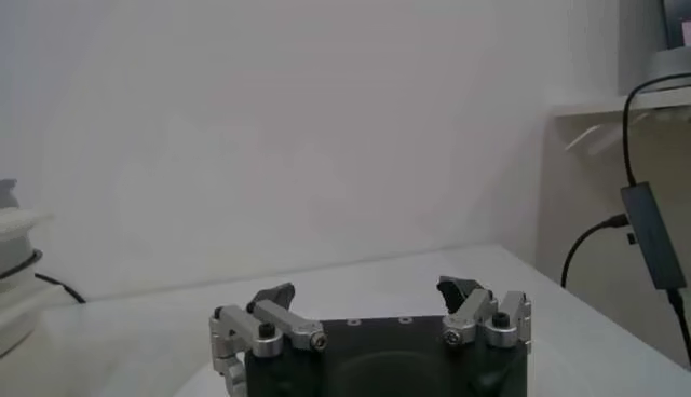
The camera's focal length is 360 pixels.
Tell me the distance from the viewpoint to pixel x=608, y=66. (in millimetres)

Approximately 575 mm.

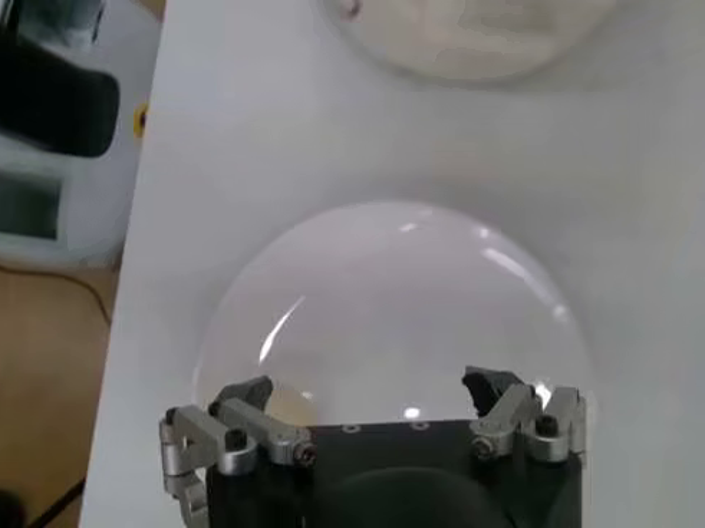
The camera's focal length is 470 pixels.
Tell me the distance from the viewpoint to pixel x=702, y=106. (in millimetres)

Approximately 433 mm.

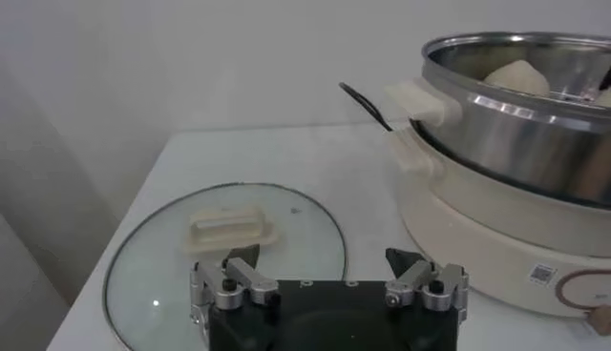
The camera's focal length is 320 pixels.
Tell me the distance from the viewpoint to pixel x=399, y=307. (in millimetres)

Approximately 145 mm.

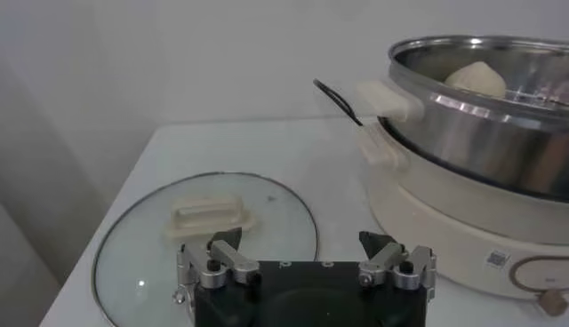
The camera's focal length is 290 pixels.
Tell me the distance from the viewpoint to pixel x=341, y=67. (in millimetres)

Approximately 631 mm.

